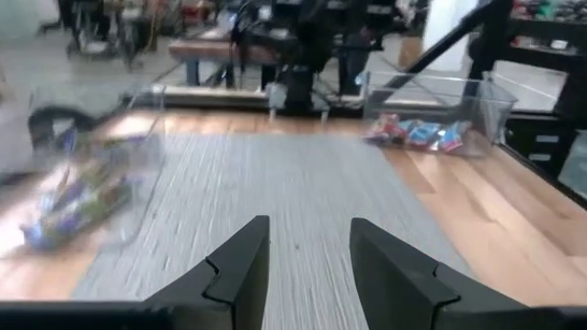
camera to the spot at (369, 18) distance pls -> 557 mm
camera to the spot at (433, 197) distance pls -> 468 mm
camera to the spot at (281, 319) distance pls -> 260 mm
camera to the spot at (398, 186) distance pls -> 490 mm
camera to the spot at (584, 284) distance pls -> 326 mm
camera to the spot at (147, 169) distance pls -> 481 mm
